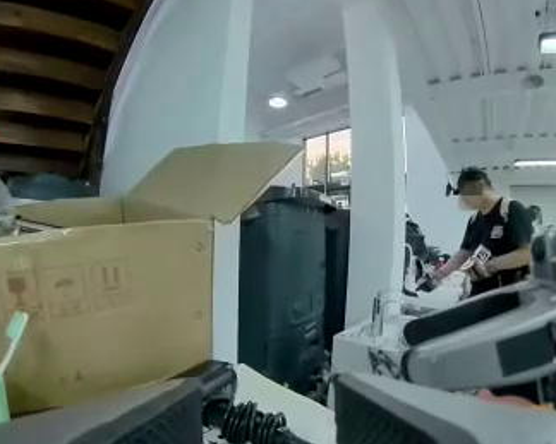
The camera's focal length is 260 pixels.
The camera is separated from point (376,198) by 125.1 cm.
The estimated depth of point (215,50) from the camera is 80.2 cm.
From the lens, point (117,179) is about 153.8 cm away.
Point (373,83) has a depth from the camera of 131.0 cm.
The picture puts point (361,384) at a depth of 8.0 cm.
